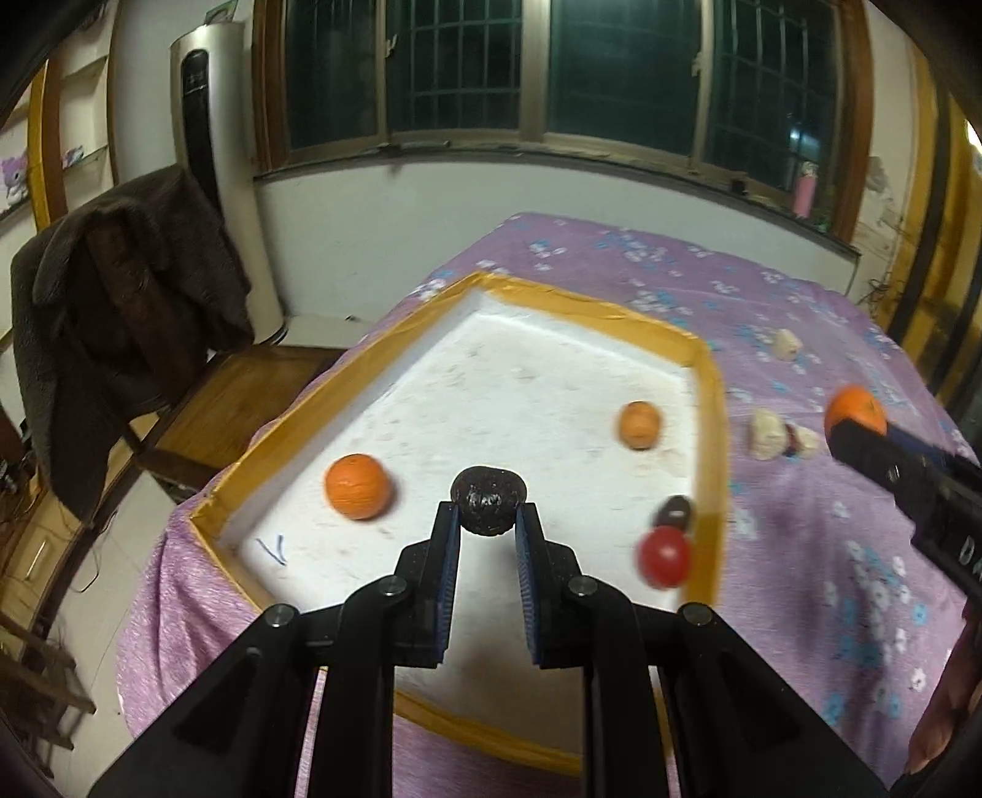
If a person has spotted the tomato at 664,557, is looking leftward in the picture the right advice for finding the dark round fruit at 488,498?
yes
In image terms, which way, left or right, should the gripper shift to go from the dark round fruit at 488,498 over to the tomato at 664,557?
right
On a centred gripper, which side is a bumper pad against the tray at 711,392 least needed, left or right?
left
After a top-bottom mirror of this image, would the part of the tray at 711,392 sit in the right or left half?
right
